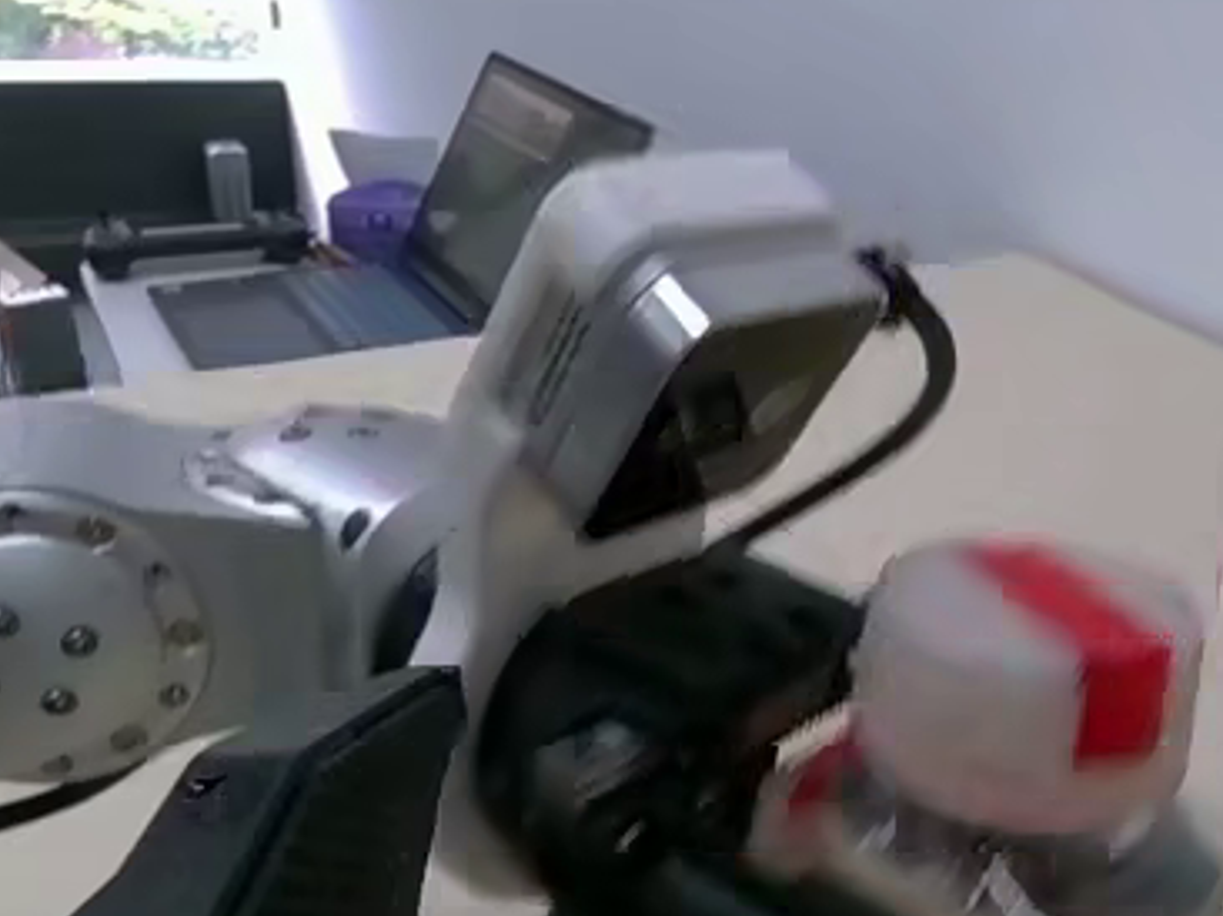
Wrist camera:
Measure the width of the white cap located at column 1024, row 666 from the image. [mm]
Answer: It measures about 38 millimetres.
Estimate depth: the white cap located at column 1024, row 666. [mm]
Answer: Estimated at 140 millimetres.
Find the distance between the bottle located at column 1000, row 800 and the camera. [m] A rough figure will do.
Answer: About 0.15 metres.
